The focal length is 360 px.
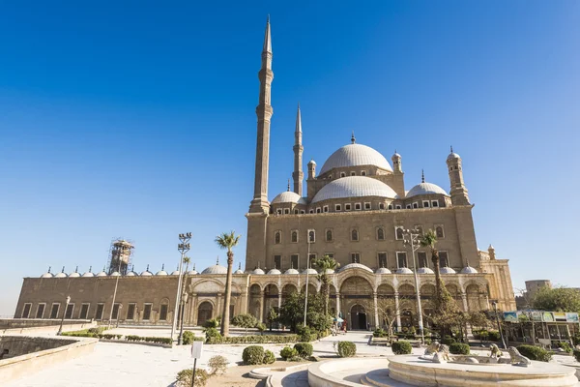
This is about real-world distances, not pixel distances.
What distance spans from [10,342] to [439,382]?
85.1 feet

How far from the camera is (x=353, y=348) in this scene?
1678 cm

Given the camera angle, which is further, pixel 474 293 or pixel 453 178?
pixel 453 178

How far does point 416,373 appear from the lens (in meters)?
9.66

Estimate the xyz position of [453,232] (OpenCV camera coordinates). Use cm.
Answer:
(1822, 435, 4019)

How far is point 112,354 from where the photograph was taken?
58.6ft

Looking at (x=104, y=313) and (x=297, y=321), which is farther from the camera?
(x=104, y=313)

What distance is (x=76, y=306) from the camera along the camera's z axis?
4594 centimetres

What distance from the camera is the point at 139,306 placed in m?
43.6

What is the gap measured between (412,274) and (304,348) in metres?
24.0

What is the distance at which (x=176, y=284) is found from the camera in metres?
43.1

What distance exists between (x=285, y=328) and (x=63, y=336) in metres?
19.1

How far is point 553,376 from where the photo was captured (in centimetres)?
862

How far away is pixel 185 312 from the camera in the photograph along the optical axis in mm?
40406

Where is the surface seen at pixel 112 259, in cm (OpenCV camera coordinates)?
(-2854, 1065, 5816)

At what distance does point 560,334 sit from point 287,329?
21.7 m

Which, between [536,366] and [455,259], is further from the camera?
[455,259]

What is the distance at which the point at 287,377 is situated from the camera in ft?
38.5

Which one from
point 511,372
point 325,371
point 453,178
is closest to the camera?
point 511,372

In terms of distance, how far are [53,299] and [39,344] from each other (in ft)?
100

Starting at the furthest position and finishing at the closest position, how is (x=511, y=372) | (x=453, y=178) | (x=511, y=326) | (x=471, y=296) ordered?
(x=453, y=178), (x=471, y=296), (x=511, y=326), (x=511, y=372)

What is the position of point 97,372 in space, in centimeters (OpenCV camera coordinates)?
(-689, 641, 1292)

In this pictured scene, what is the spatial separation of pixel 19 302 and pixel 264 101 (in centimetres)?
4233
